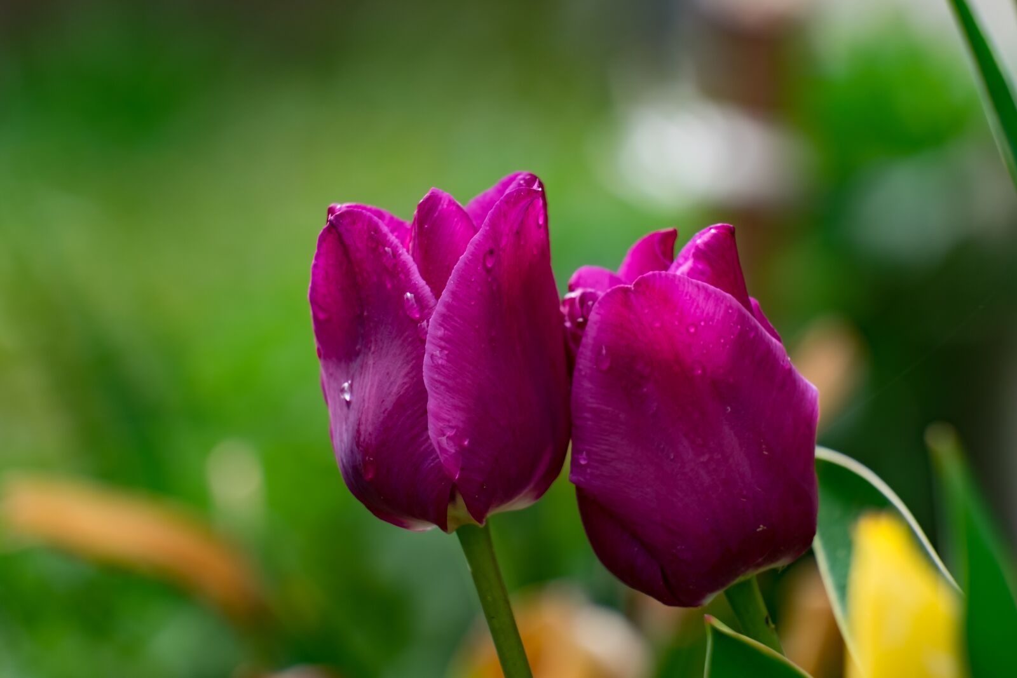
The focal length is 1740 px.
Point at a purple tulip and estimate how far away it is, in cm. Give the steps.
Location: (688, 423)
Endpoints: (654, 234), (715, 591)
Span in pixels = √((715 − 654)² + (591 − 234)²) = 362 px
Actual span ≈ 5.8 cm
Depth = focal length × actual span ÷ span in pixels = 1740 × 5.8 ÷ 362 = 27.9 cm
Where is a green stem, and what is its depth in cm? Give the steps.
Location: (752, 612)
Endpoints: (737, 583), (781, 654)
Span in pixels = √((781 − 737)² + (654 − 583)²) = 84 px
Actual span ≈ 1.4 cm
Depth = focal length × actual span ÷ span in pixels = 1740 × 1.4 ÷ 84 = 29.0 cm
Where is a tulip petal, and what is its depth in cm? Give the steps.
Location: (501, 364)
Endpoints: (482, 520), (513, 190)
Span in pixels = √((513 − 482)² + (520 − 190)²) = 331 px
Actual span ≈ 5.4 cm
Depth = focal length × actual span ÷ span in pixels = 1740 × 5.4 ÷ 331 = 28.4 cm
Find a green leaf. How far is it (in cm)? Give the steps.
Location: (841, 520)
Endpoints: (849, 457), (853, 652)
Span in pixels = √((853 − 849)² + (652 − 457)²) = 195 px
Actual span ≈ 3.8 cm
Depth = focal length × actual span ÷ span in pixels = 1740 × 3.8 ÷ 195 = 33.9 cm
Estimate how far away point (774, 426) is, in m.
0.281
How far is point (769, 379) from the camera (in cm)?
27.9
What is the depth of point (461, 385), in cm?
28.0
